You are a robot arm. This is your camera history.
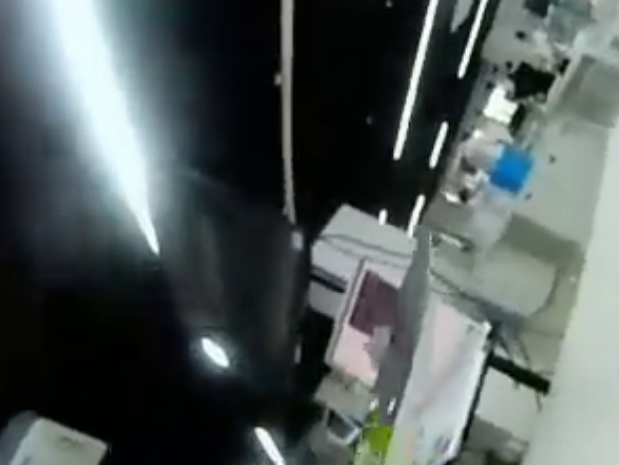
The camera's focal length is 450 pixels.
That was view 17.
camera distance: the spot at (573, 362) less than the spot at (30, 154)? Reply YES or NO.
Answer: YES
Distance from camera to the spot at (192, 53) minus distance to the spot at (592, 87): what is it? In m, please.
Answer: My estimate is 0.95 meters.
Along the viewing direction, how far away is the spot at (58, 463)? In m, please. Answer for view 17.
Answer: 2.12 meters from the camera.
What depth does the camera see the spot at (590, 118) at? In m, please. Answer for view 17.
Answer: 1.82 meters, roughly.
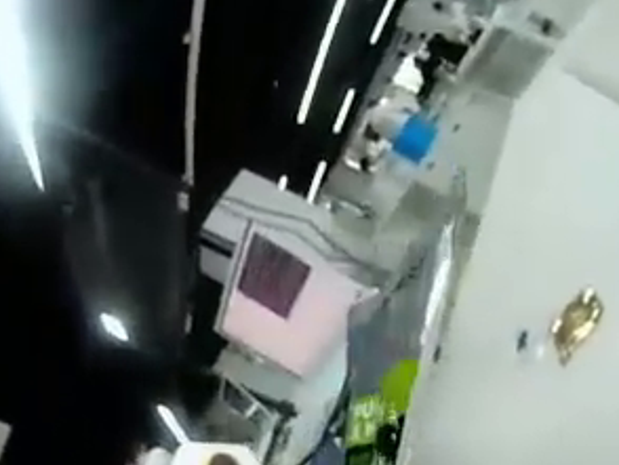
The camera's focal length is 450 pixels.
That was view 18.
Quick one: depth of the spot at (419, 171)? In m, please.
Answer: 3.10 meters or so.
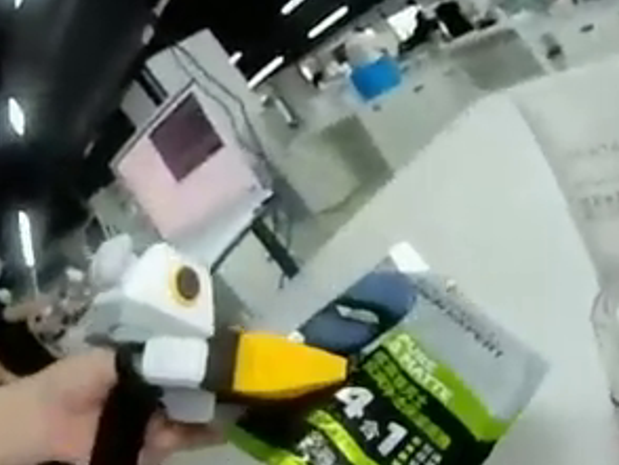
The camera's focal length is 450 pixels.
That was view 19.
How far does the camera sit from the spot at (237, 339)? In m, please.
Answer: 0.20 meters from the camera.
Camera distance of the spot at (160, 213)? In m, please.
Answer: It's 0.91 meters away.
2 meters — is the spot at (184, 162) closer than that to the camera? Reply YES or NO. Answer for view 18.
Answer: NO
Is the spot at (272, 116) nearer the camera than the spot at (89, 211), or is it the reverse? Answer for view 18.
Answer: I'd say the spot at (89, 211).
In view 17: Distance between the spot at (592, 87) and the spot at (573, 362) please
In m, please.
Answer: About 1.70 meters.
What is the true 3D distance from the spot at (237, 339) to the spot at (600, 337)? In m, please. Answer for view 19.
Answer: It's about 0.15 meters.
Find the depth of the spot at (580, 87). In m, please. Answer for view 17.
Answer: Maybe 1.75 meters.
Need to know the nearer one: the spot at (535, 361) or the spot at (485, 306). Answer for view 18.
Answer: The spot at (535, 361) is the nearer one.
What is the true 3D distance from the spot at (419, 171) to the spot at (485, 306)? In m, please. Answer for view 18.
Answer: ~2.62 meters
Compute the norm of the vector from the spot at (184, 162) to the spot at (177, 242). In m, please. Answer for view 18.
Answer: Roughly 3.53 meters.
